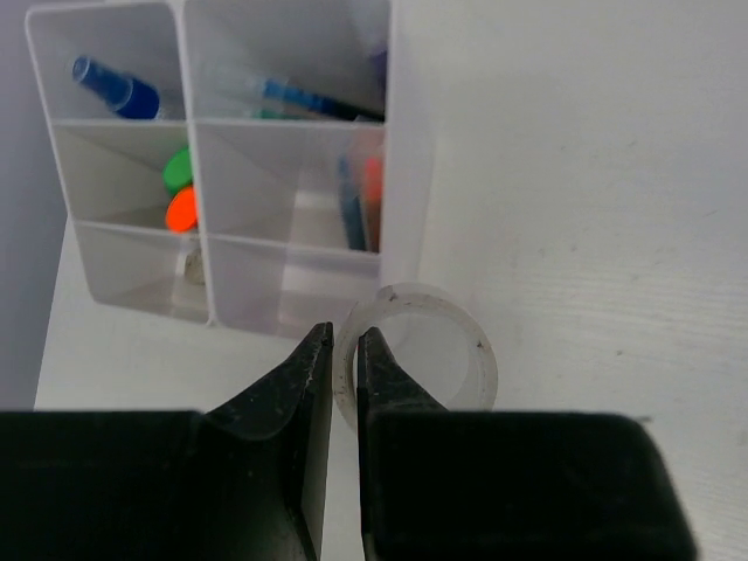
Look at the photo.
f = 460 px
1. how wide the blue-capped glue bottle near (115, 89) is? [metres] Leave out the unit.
0.018
